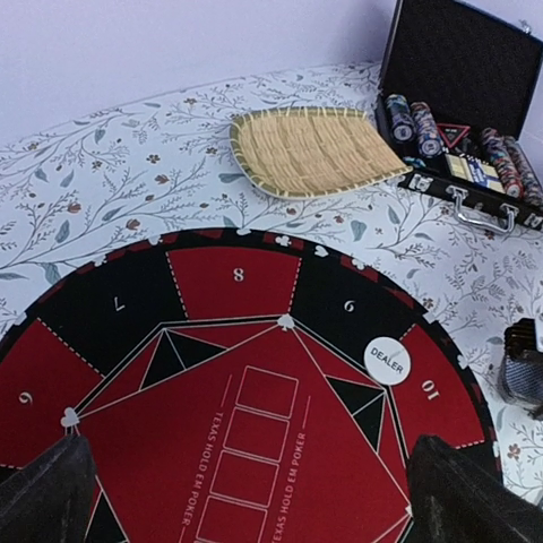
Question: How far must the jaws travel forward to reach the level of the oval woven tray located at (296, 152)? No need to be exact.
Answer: 17 in from the fingertips.

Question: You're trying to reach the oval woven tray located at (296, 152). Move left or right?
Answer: Should be right.

